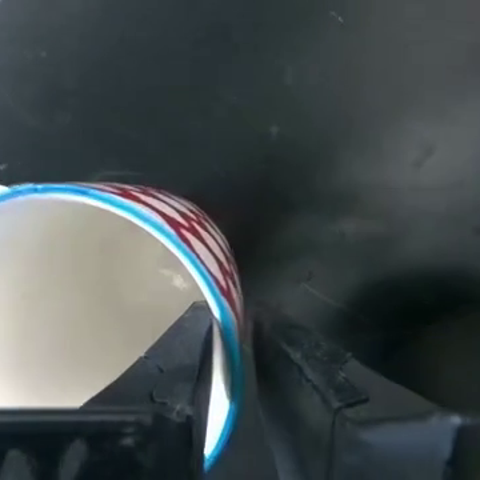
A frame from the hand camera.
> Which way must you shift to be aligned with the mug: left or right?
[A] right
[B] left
[B]
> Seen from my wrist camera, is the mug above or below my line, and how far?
1.4 centimeters down
